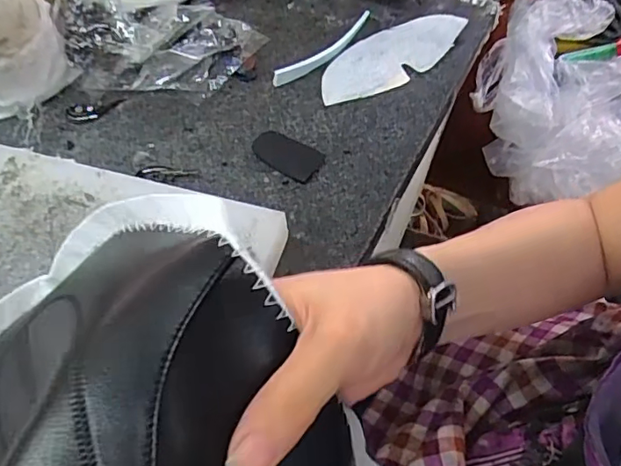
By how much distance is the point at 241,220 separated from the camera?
320mm

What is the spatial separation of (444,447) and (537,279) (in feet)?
0.516

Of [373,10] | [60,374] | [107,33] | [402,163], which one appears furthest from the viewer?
[373,10]

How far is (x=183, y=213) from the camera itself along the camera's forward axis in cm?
22.2

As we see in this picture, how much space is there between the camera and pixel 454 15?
1.517 ft

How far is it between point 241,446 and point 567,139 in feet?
1.474

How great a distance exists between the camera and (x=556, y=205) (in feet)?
1.107

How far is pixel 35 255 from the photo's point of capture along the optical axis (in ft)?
1.032

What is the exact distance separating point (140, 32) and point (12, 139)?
0.119m

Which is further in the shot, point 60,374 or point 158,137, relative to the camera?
point 158,137

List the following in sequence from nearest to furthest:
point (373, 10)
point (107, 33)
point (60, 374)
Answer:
point (60, 374), point (107, 33), point (373, 10)

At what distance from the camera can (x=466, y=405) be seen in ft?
1.430

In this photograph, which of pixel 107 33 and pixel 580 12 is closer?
pixel 107 33

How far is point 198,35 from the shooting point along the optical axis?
423mm

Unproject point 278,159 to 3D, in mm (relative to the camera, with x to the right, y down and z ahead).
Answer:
(-21, -50, 377)

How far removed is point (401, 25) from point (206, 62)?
0.544 feet

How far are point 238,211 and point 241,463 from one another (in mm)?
170

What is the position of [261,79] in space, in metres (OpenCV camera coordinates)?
(-0.038, -0.119, 0.427)

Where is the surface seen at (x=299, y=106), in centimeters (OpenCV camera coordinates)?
(-0.8, -9.4, 41.0)

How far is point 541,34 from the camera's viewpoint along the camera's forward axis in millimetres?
514

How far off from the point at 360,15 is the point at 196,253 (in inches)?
13.19

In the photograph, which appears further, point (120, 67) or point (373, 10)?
point (373, 10)

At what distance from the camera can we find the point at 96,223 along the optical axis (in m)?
0.266
